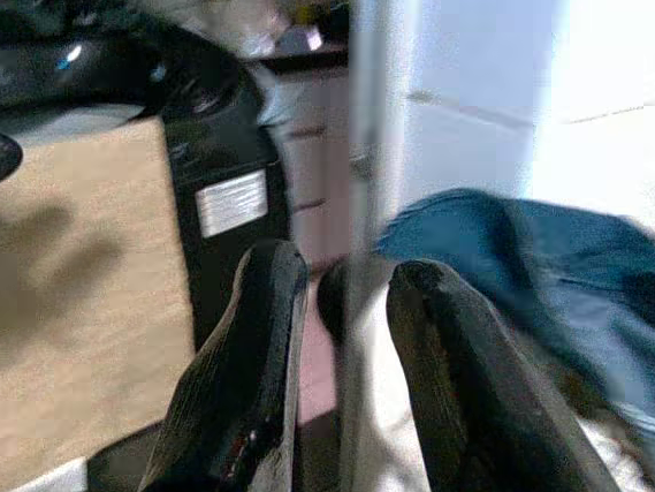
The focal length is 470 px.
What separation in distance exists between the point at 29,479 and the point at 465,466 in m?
0.467

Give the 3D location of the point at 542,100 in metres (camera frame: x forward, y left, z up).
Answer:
(0.277, -0.129, 0.087)

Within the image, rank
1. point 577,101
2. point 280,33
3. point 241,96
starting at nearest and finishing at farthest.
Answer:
point 577,101 → point 241,96 → point 280,33

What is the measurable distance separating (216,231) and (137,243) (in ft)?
0.244

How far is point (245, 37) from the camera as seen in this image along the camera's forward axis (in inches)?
42.42

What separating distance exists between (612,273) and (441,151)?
0.477 feet

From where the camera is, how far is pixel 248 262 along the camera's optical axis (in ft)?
0.302

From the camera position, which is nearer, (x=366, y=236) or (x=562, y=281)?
(x=562, y=281)

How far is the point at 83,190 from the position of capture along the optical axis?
0.340m

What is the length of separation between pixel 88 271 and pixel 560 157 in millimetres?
357

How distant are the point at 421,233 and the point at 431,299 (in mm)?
225

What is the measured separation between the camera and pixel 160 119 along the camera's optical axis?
0.366m

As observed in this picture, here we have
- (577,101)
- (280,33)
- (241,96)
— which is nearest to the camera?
(577,101)

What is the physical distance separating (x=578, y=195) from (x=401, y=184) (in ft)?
0.464

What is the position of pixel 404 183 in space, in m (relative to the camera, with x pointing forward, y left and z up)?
(0.415, -0.069, 0.056)

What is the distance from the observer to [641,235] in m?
0.317

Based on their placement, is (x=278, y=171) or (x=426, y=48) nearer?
(x=426, y=48)

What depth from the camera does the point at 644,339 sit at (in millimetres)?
281

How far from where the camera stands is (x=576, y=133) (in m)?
0.304

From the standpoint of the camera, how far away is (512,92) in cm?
29.2

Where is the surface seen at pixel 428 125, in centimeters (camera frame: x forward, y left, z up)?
(36.6, -8.0, 9.6)

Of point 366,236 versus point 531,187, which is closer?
point 531,187

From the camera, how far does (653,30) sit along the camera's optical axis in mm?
293
